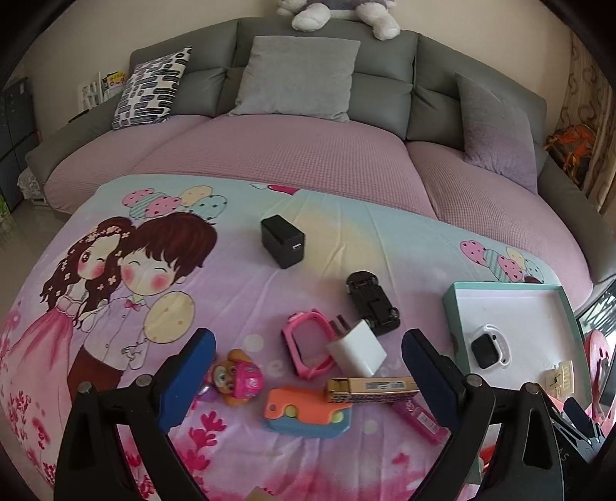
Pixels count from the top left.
Prompt: Which side should I shove the pink tube from, right or left, so it slides out of the frame across the more distant side edge?
Response: right

Prompt: A lid slides in horizontally and hides the pink tube only after hiding the pup toy. From which side of the image does it enter: left or right?
Response: left

Prompt: Suppose another picture is butted against this photo's right edge. Is the tray at (x=449, y=308) nearer that shared border than the opposite edge?
Response: yes

Prompt: In a depth visualization where nearer surfaces are drawn brighter, which would appear darker, the pink tube or the black charger at (x=283, y=241)?
Response: the black charger

Prompt: Pushing the tray at (x=449, y=308) rightward: does that bring it nearer the image centre?
Response: no

Prompt: Rebuilding this photo as paper cutout layers, should the pink tube be placed behind the black charger at (x=283, y=241)?
Response: no

